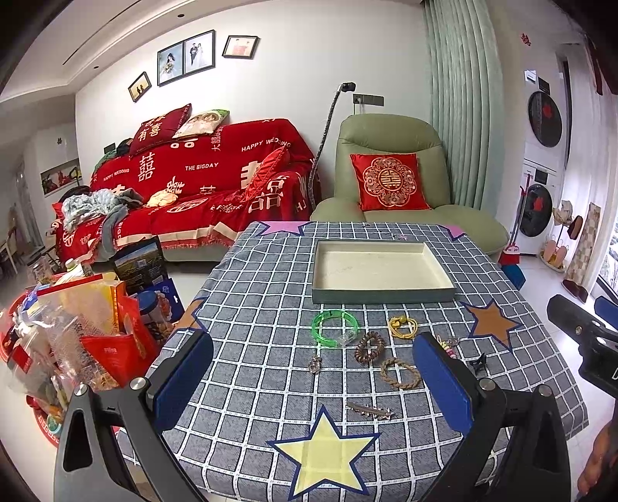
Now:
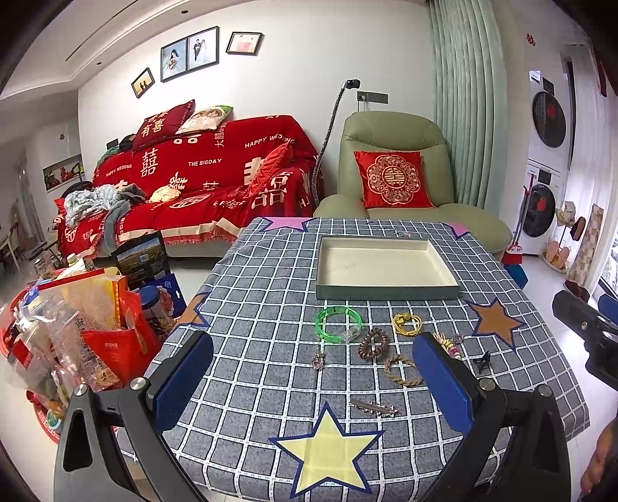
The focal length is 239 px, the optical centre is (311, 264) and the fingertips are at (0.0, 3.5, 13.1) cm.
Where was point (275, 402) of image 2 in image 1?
[272, 405]
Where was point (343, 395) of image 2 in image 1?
[340, 398]
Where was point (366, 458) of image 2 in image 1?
[363, 460]
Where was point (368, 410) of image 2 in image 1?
[364, 413]
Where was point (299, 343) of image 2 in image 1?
[296, 347]
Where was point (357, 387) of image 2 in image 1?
[353, 390]
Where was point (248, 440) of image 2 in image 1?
[246, 444]
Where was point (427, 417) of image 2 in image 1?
[423, 419]
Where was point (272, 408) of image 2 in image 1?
[269, 412]
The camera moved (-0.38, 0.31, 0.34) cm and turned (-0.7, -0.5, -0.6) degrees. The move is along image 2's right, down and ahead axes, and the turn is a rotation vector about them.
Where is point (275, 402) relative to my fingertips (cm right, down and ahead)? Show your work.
In image 1: (272, 405)
Lens distortion: too large to triangulate
Depth by eye ≈ 27.0 cm
Right of the camera ≈ -4.7 cm
Down from the camera ≈ 17.8 cm
Offset = (right, down, depth) − fingertips = (-4.7, 17.8, 27.0) − (0.0, 3.5, 13.1) = (-4.7, 14.3, 13.9) cm
Between the fingers? no
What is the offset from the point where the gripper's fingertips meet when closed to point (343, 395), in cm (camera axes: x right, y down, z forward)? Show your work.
In image 1: (340, 398)
Lens distortion: too large to triangulate
Depth by eye ≈ 27.8 cm
Right of the camera ≈ 4.2 cm
Down from the camera ≈ 17.2 cm
Offset = (right, down, depth) − fingertips = (4.2, 17.2, 27.8) − (0.0, 3.5, 13.1) = (4.2, 13.7, 14.7) cm
Between the fingers? no
